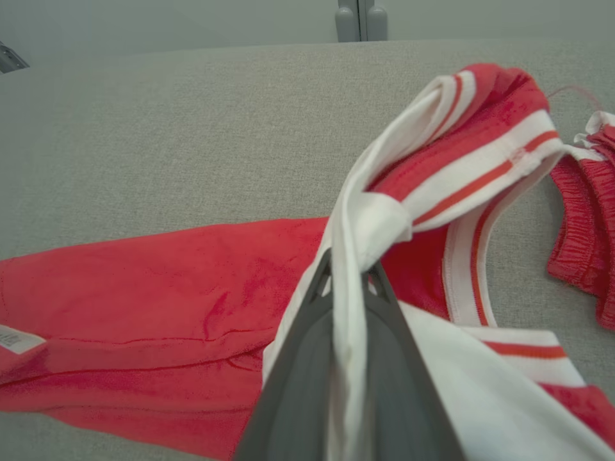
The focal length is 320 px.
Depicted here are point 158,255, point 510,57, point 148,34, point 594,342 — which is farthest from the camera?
point 148,34

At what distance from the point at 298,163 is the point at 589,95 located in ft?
0.873

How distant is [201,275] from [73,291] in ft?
0.340

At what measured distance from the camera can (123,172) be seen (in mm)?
314

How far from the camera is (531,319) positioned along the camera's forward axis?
0.183 metres

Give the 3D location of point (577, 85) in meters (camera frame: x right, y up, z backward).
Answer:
(0.247, 0.134, -0.260)

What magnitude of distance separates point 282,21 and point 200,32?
0.670 feet

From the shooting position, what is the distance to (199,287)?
0.770 ft

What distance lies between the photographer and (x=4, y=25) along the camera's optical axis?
851 millimetres

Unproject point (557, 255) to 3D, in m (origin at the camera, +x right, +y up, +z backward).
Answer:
(0.159, -0.016, -0.186)

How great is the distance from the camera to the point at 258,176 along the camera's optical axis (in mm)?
275

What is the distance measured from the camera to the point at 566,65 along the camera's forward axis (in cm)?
27.8

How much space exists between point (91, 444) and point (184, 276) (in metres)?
0.128

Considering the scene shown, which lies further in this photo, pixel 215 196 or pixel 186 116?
pixel 186 116

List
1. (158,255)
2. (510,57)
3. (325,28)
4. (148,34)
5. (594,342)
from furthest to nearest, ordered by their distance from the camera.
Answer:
(148,34), (325,28), (510,57), (158,255), (594,342)

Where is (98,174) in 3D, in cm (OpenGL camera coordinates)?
(-20.2, 5.4, -32.1)

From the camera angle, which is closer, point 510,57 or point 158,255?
point 158,255

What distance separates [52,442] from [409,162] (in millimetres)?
305

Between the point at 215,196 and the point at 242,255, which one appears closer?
the point at 242,255

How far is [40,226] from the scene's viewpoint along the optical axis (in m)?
0.308

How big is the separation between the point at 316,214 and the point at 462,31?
59.1 cm

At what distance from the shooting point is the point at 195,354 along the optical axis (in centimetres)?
20.9

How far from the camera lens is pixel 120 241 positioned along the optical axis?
269 millimetres
